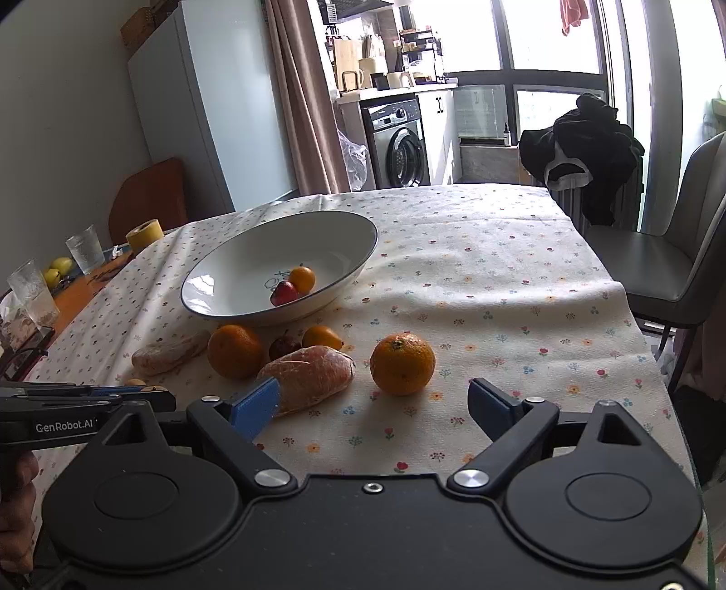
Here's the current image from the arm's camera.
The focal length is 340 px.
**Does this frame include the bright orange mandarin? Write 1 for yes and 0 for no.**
1

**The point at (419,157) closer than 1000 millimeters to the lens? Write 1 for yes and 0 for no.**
0

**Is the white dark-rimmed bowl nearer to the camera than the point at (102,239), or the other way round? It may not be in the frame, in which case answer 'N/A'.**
white dark-rimmed bowl

